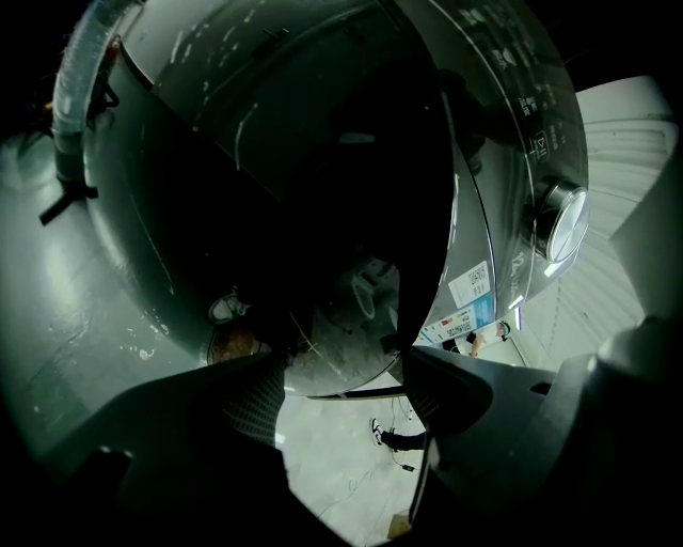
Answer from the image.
Prompt: How far off is pixel [476, 175] from whoever took this picture? (Unit: millimeters) Roughly is fine. Say it as you would aloud.
Response: Sixty-two millimetres

Prompt: How far off is pixel [399, 417] from whoever took this picture? (Unit: millimeters) Roughly is fine. Say it as you would aloud.
Response: One thousand four hundred sixty-one millimetres

Prompt: How far off is pixel [440, 319] from whoever took this picture? (Unit: millimeters) Roughly is fine. Say it as you would aloud.
Response: One hundred thirty millimetres

